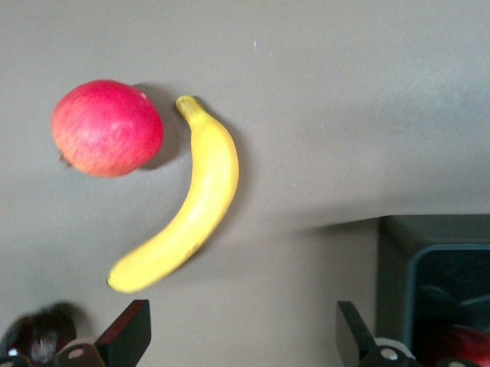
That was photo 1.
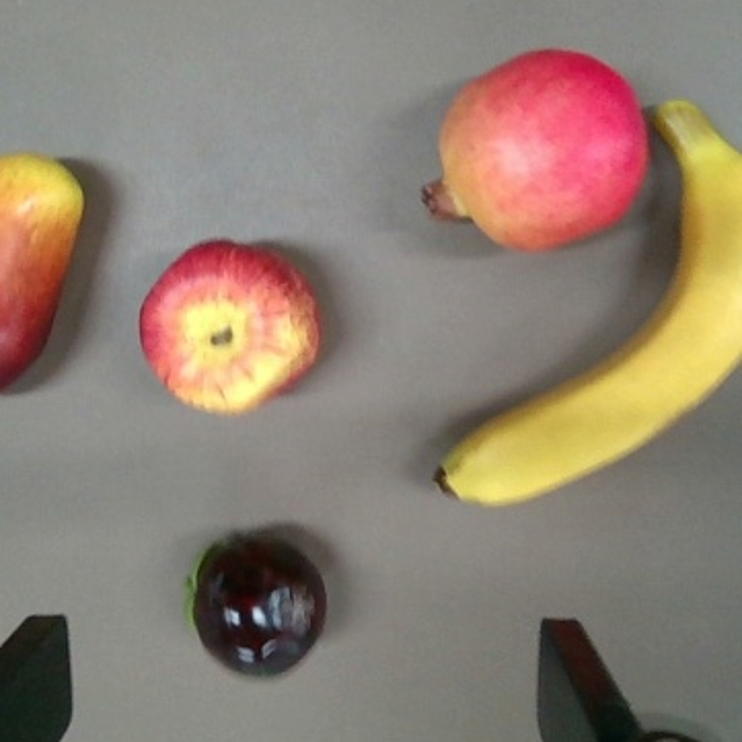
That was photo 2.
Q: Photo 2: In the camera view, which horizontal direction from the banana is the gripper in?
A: left
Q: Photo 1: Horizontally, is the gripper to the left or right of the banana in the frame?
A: right
